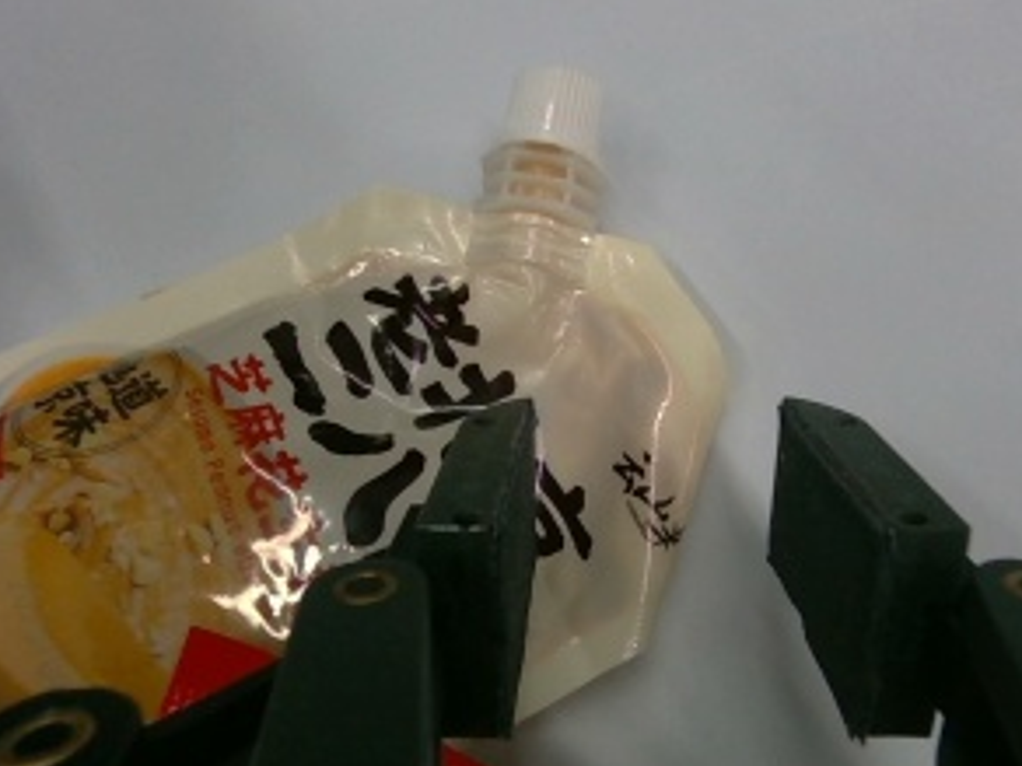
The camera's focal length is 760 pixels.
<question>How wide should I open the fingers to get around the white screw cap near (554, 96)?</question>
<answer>Somewhere near 15 millimeters.</answer>
